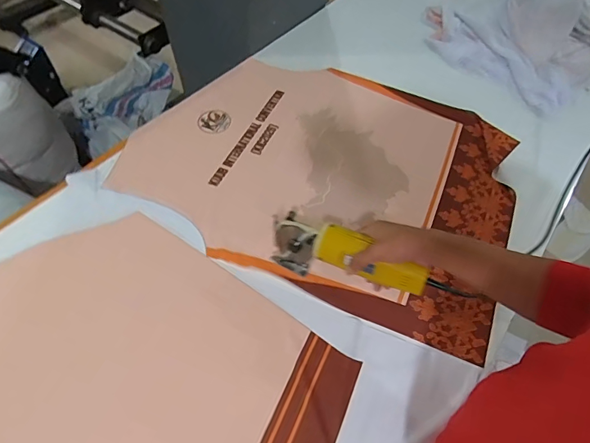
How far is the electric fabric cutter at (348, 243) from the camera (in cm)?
63.9
